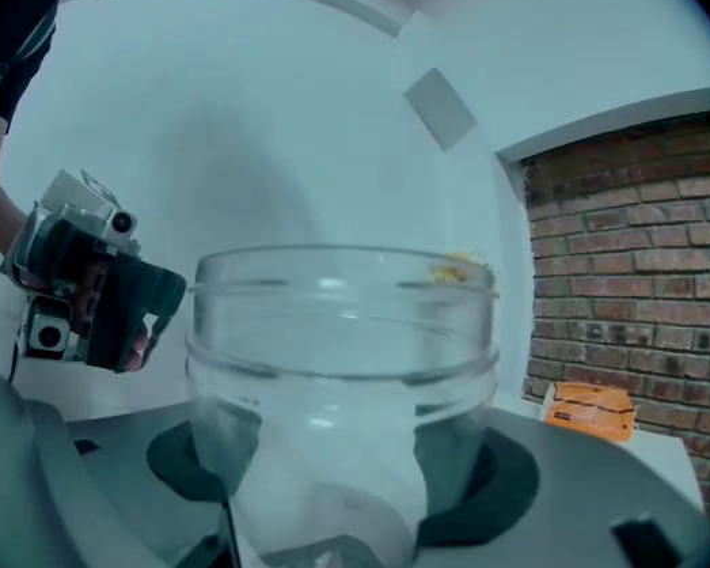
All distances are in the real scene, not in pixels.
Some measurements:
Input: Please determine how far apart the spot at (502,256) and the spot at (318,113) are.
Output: 55.9 cm.
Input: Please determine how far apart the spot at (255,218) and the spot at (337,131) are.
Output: 29.4 cm.
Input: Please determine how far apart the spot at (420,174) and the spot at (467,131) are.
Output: 21.3 cm.
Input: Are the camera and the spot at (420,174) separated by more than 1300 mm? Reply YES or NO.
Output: NO.
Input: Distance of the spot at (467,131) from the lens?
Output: 48.8 cm.
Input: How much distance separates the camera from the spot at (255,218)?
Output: 35.0 cm.
